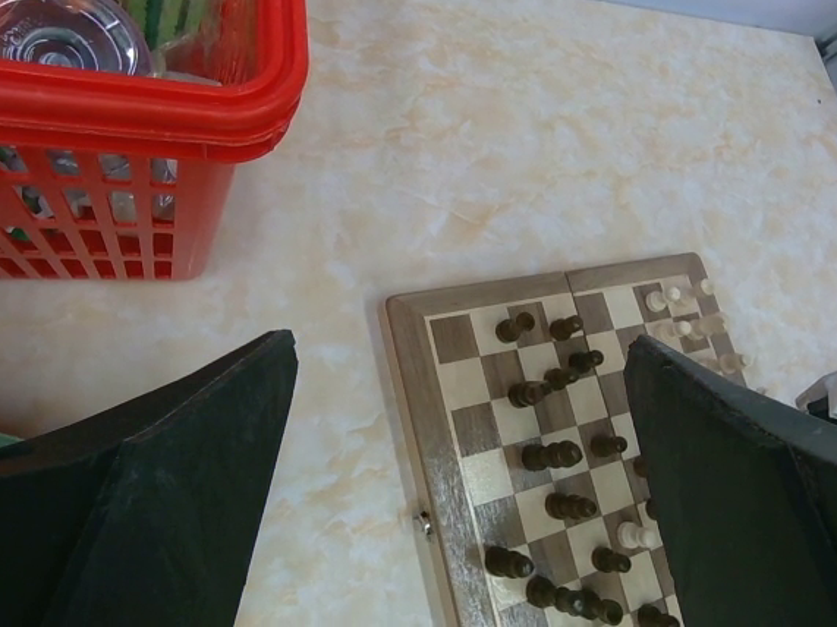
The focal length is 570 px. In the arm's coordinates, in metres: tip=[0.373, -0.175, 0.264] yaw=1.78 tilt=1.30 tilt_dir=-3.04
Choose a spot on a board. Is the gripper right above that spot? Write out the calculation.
Board: at (453, 369)
Going straight down, the gripper lands at: (317, 452)
Error right in the image ≈ 0.081 m
Error up in the image ≈ 0.054 m
Image right, in the arm's axes = (cos(yaw), sin(yaw)) = (cos(1.78), sin(1.78)) = (-0.208, 0.978)
Image up, in the arm's axes = (-sin(yaw), cos(yaw)) = (-0.978, -0.208)
Move = error right * image right + error up * image up = 0.081 * (-0.208, 0.978) + 0.054 * (-0.978, -0.208) = (-0.070, 0.068) m
Target = tip + move = (0.373, -0.175) + (-0.070, 0.068) = (0.303, -0.107) m
Distance to move = sqrt((-0.070)^2 + 0.068^2) = 0.098 m
Lined up (within 0.02 m)? 0.098 >= 0.02, so no
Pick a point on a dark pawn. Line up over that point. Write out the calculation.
Dark pawn: at (502, 561)
Going straight down, the gripper lands at: (317, 452)
Error right in the image ≈ 0.109 m
Error up in the image ≈ -0.062 m
Image right, in the arm's axes = (cos(yaw), sin(yaw)) = (cos(1.78), sin(1.78)) = (-0.208, 0.978)
Image up, in the arm's axes = (-sin(yaw), cos(yaw)) = (-0.978, -0.208)
Move = error right * image right + error up * image up = 0.109 * (-0.208, 0.978) + (-0.062) * (-0.978, -0.208) = (0.038, 0.119) m
Target = tip + move = (0.373, -0.175) + (0.038, 0.119) = (0.411, -0.056) m
Distance to move = sqrt(0.038^2 + 0.119^2) = 0.125 m
Lined up before moving (within 0.02 m)? 0.125 >= 0.02, so no
